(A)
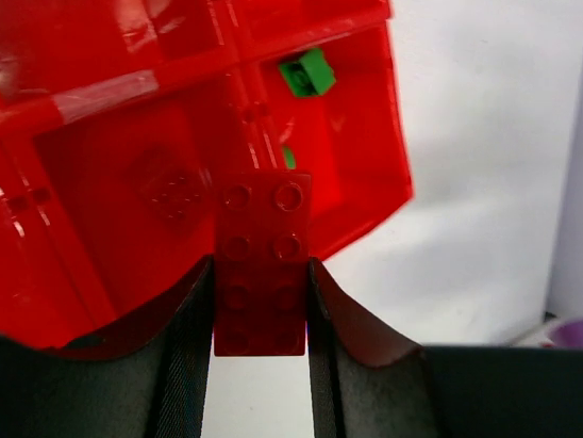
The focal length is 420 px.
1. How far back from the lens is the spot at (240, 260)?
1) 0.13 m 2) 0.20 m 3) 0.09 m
1)
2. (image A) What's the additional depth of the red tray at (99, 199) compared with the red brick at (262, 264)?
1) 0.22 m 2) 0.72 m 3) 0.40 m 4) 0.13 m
4)
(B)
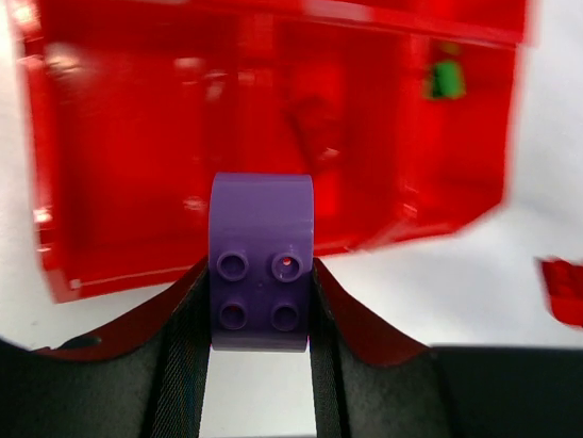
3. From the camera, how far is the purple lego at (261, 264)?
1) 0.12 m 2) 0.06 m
1)
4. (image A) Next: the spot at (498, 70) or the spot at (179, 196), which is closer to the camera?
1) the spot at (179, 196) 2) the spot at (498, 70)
1)
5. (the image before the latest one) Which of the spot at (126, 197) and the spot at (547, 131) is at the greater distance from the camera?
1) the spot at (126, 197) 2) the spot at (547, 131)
2)
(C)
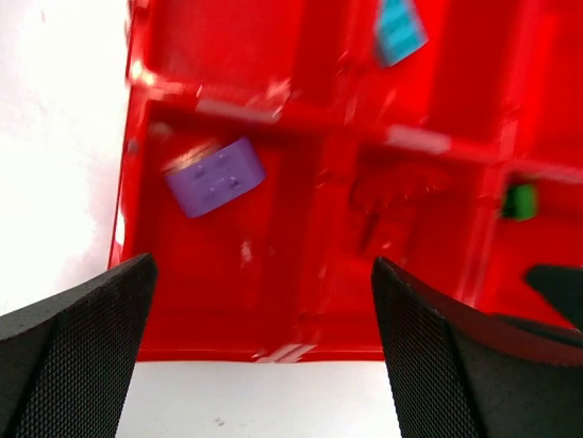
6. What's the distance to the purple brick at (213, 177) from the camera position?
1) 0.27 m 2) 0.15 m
1)
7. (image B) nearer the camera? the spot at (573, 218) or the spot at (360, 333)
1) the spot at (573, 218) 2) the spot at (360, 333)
2)
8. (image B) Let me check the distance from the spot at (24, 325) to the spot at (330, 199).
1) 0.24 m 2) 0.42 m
1)
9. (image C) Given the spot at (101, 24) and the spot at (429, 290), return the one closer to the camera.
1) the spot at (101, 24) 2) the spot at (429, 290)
2)
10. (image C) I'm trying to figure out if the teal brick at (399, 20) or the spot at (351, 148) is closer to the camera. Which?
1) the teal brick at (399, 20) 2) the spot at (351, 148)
2)
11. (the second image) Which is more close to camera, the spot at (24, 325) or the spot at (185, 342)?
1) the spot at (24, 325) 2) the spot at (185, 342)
2)
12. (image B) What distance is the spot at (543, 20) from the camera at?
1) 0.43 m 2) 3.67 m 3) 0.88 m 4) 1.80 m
1)
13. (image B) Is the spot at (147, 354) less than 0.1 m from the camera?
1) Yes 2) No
1)
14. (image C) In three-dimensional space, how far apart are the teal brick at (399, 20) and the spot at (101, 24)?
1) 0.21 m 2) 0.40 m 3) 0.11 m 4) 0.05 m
1)
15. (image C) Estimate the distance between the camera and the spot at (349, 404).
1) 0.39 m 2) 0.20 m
1)
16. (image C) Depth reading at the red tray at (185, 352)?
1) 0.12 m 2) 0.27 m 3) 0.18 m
2)
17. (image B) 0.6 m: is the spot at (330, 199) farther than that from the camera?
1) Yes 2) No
2)
